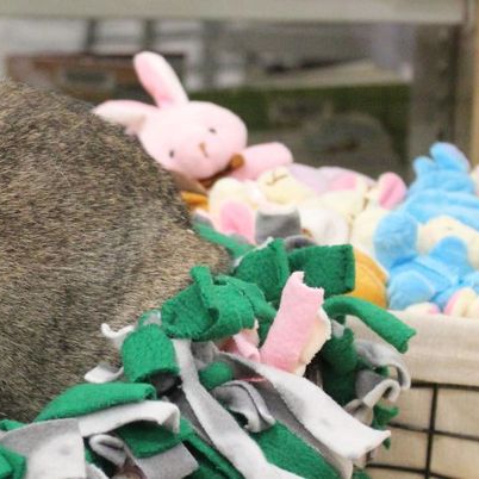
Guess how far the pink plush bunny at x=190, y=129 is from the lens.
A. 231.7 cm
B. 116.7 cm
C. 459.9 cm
B
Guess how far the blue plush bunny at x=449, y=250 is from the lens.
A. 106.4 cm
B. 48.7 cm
A
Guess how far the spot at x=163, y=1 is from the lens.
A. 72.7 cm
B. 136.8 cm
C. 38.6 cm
B
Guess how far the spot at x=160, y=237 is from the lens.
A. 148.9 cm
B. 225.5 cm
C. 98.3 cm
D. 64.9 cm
C
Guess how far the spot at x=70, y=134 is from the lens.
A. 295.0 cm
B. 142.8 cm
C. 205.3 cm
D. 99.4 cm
D
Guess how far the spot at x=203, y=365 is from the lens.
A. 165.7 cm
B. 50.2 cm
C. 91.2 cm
C
